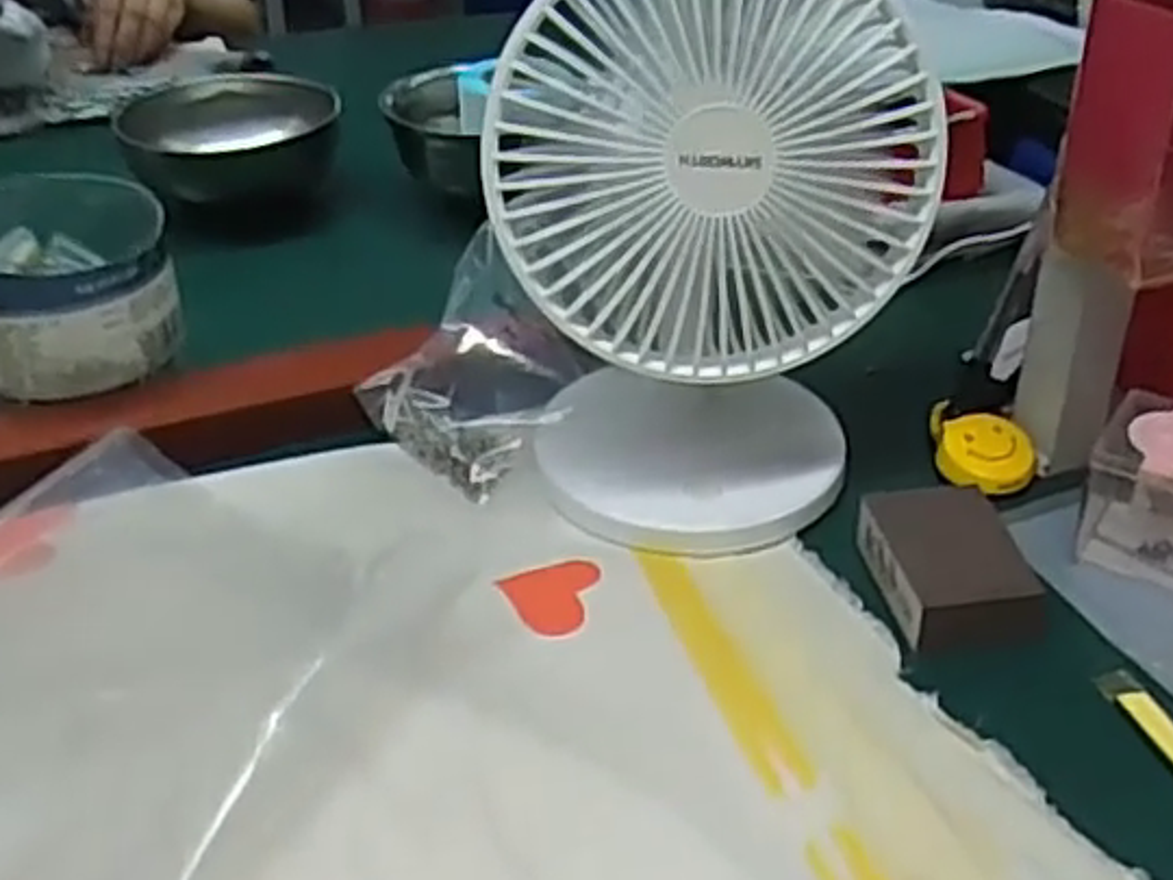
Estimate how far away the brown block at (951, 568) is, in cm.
49.5
